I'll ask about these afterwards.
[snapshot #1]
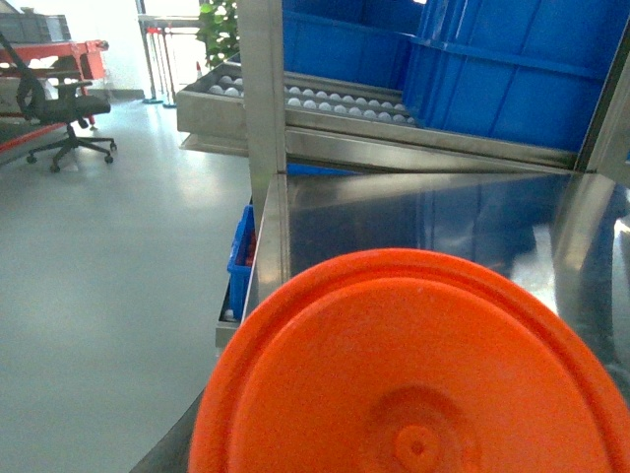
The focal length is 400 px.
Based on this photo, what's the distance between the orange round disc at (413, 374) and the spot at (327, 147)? It comes to 661 mm.
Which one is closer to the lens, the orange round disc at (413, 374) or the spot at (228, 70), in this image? The orange round disc at (413, 374), I think.
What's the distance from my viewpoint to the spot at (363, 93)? About 1121 mm from the camera.
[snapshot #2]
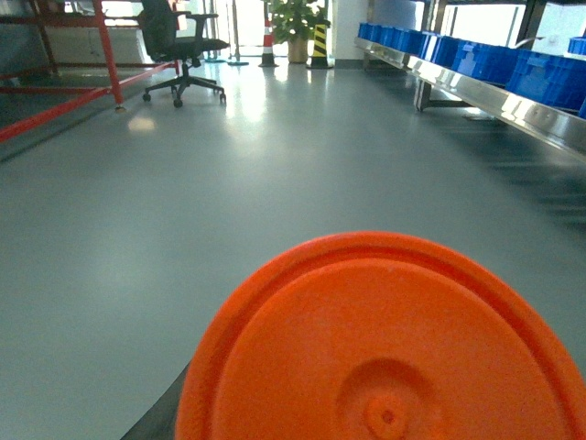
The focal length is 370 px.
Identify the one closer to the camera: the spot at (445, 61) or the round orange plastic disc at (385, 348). That would be the round orange plastic disc at (385, 348).
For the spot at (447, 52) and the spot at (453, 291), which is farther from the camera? The spot at (447, 52).
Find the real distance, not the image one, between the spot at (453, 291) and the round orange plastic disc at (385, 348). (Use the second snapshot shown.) 20 mm or so.
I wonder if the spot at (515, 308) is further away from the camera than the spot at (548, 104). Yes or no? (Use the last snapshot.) no
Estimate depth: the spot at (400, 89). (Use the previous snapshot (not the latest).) About 1208 mm.
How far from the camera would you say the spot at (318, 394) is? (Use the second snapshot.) Roughly 83 mm from the viewpoint.
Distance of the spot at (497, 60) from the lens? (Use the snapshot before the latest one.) Its depth is about 722 mm.
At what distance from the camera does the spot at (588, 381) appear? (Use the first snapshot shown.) Roughly 73 mm.
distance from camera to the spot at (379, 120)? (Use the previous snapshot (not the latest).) It's 935 mm away.
